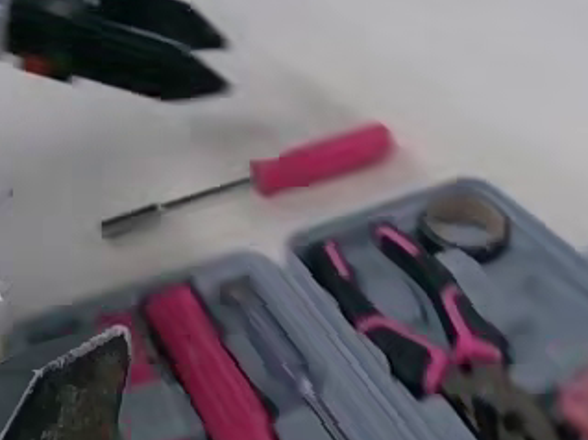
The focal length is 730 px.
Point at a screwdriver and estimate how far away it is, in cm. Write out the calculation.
Position in the image: (348, 152)
Edges: (103, 231), (393, 137)
Apparent size = sqrt((393 - 103)^2 + (231 - 137)^2) = 305 px
Actual size ≈ 17.0 cm
Depth = focal length * actual size / apparent size = 730 * 17.0 / 305 = 40.7 cm
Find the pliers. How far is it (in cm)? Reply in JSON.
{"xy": [466, 374], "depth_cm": 27.8}
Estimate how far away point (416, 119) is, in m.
0.46
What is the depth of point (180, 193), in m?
0.40
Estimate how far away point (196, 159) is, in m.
0.43
